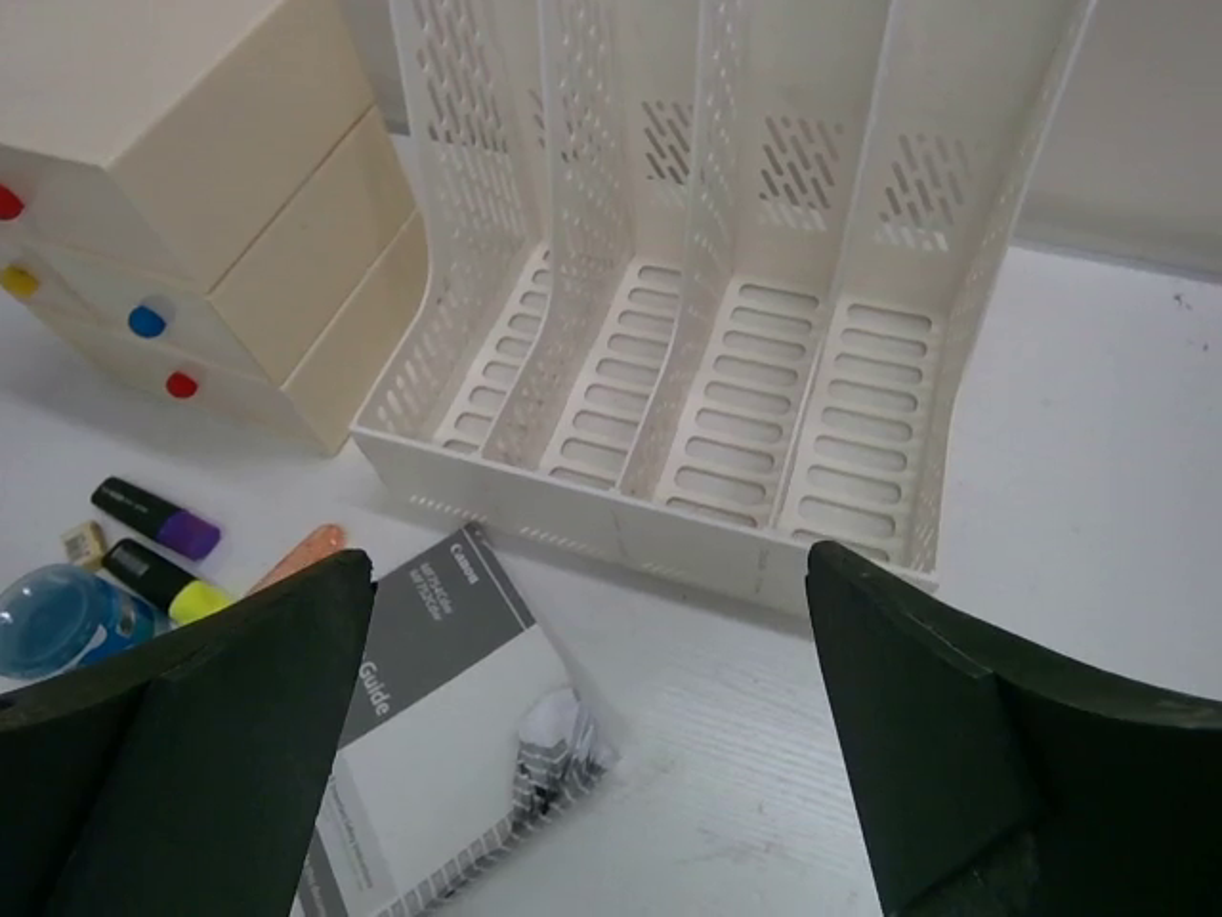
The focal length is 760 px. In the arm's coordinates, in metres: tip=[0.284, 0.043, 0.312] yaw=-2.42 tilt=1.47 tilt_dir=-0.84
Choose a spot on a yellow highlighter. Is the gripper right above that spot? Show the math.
Yellow highlighter: pixel (155, 577)
Spot straight below the gripper: (654, 817)
Error right in the picture ~ -0.312 m
Error up in the picture ~ 0.142 m
Picture right, in the arm's axes = (cos(yaw), sin(yaw)) = (cos(-2.42), sin(-2.42)) = (-0.751, -0.661)
Picture up, in the arm's axes = (-sin(yaw), cos(yaw)) = (0.661, -0.751)
Move = error right * picture right + error up * picture up = -0.312 * (-0.751, -0.661) + 0.142 * (0.661, -0.751) = (0.328, 0.100) m
Goal = tip + move = (0.284, 0.043) + (0.328, 0.100) = (0.612, 0.143) m
Length of the move = sqrt(0.328**2 + 0.100**2) = 0.343 m
Lined up (within 0.02 m)? 0.343 >= 0.02, so no
